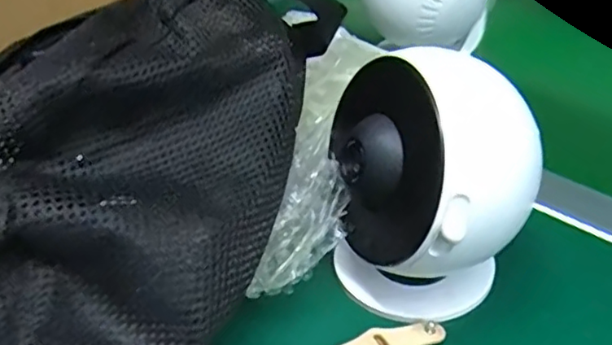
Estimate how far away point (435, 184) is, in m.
0.247
